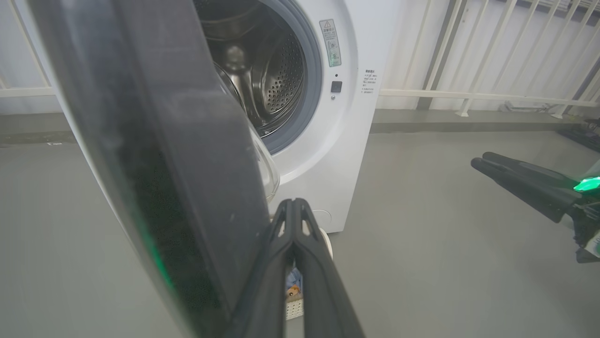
the white railing @ column 468, row 94 depth: 1.39m
range to the point at column 387, row 222: 0.78m
the point at column 460, row 38 or the point at column 517, row 119 in front: The point at column 460, row 38
the point at column 545, row 242 observed depth: 0.74m
depth to the point at column 513, row 91: 1.39m
camera range to the point at column 478, row 127: 1.46m
distance the point at column 387, row 222 to the white railing @ column 468, row 94: 1.15m
the point at column 523, row 99 distance from viewpoint: 1.42m
